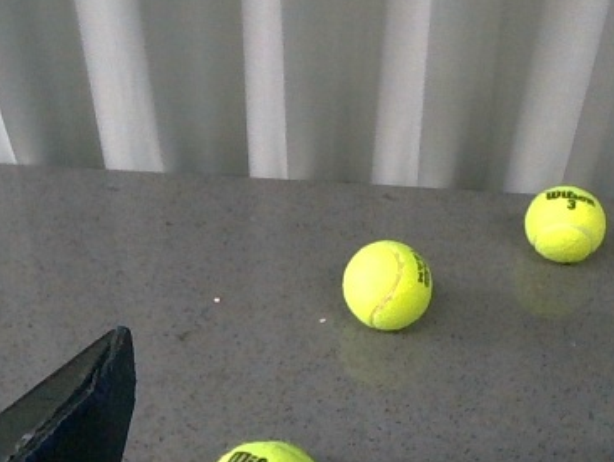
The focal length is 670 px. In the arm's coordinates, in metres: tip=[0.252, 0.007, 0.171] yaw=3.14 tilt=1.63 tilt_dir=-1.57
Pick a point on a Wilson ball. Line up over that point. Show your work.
Wilson ball: pixel (385, 278)
Going straight down, the gripper lands: below the picture
Gap right in the picture ≈ 0.028 m
Gap up in the picture ≈ 0.337 m
Picture right, in the arm's axes = (cos(yaw), sin(yaw)) = (cos(3.14), sin(3.14)) = (-1.000, 0.002)
Picture up, in the arm's axes = (-sin(yaw), cos(yaw)) = (-0.002, -1.000)
Move = gap right × picture right + gap up × picture up = 0.028 × (-1.000, 0.002) + 0.337 × (-0.002, -1.000) = (-0.029, -0.337) m
Goal = tip + move = (0.252, 0.007) + (-0.029, -0.337) = (0.223, -0.330) m
Distance to move = √((-0.029)² + (-0.337)²) = 0.338 m
Lined up before the move (within 0.02 m)? 0.338 ≥ 0.02, so no
